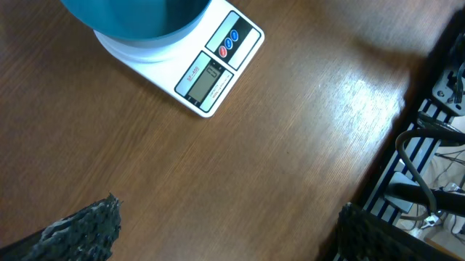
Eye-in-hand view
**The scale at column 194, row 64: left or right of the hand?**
It's left for the scale.

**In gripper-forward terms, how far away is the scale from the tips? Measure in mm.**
About 254 millimetres.

